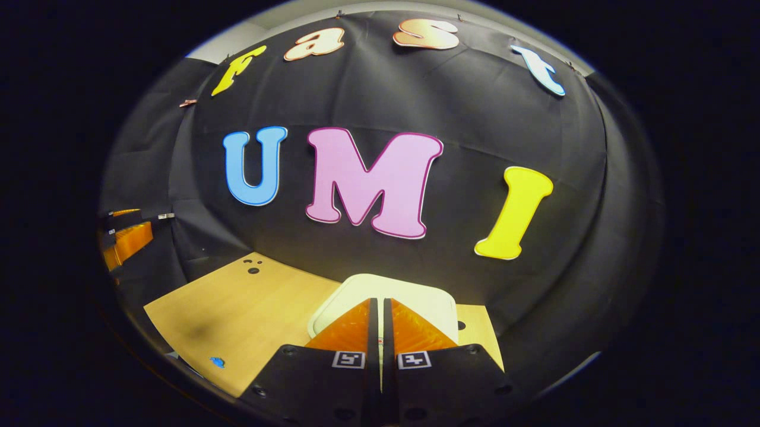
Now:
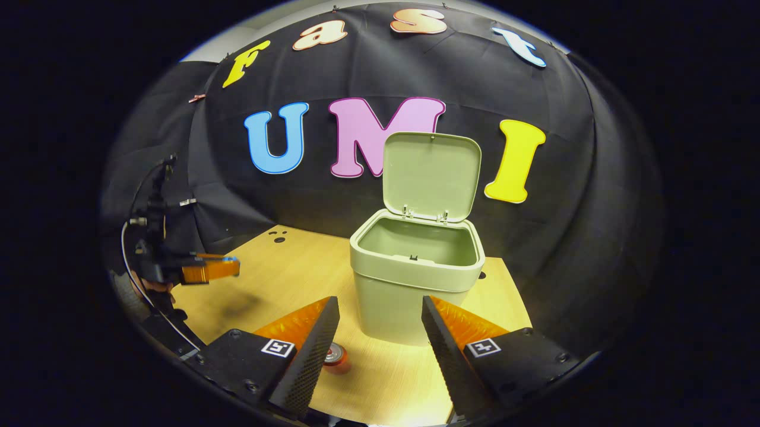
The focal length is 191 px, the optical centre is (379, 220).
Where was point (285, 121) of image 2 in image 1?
[262, 147]
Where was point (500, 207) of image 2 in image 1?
[489, 263]
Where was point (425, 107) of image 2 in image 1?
[419, 146]
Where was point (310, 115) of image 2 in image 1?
[287, 144]
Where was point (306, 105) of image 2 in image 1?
[285, 131]
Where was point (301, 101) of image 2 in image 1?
[280, 124]
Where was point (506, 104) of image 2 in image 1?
[514, 145]
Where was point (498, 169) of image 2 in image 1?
[494, 224]
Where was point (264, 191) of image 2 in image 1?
[240, 219]
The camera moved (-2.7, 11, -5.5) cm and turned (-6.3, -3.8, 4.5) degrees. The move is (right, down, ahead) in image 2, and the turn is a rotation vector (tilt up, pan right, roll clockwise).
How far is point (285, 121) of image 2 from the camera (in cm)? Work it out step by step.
Match in image 1: (262, 147)
Lens distortion: too large to triangulate
Depth by eye ≈ 53.1 cm
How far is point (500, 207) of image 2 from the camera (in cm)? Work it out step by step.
Match in image 1: (489, 263)
Lens distortion: too large to triangulate
Depth by eye ≈ 52.8 cm
